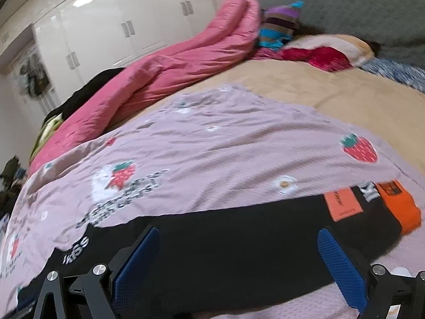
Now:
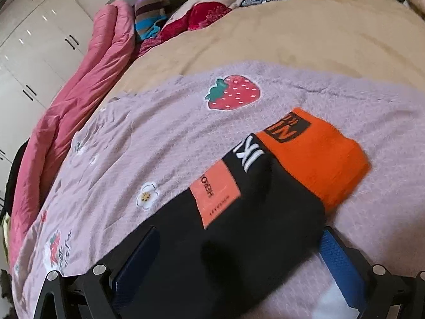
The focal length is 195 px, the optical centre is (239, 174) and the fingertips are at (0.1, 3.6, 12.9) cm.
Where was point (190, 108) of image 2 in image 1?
[329, 142]
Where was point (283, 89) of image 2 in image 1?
[390, 165]
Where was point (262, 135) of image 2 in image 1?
[378, 186]
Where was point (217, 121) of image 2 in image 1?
[348, 162]
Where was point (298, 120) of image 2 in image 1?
[396, 187]
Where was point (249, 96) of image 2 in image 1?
[370, 158]
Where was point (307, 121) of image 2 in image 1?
[400, 190]
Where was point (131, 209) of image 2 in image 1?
[266, 187]
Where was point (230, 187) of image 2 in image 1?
[356, 205]
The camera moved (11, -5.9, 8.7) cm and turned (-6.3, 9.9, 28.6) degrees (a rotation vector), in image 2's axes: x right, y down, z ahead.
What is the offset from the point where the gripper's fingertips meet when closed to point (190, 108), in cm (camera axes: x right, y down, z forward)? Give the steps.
Match in image 1: (329, 142)
Lens distortion: too large to triangulate
Depth by eye ≈ 22.5 cm
Right of the camera ≈ -6.1 cm
Down from the camera ≈ -8.1 cm
From the fingertips = (right, down, depth) − fingertips = (-6.1, -8.1, 22.5) − (0.1, 3.6, 12.9) = (-6.2, -11.7, 9.6) cm
Between the fingers? no
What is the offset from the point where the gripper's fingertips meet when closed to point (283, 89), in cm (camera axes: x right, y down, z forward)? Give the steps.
Match in image 1: (390, 165)
Lens distortion: too large to triangulate
Depth by eye ≈ 18.1 cm
Right of the camera ≈ 4.4 cm
Down from the camera ≈ -8.5 cm
From the fingertips = (right, down, depth) − fingertips = (4.4, -8.5, 18.1) − (0.1, 3.6, 12.9) = (4.3, -12.1, 5.2) cm
Between the fingers? no
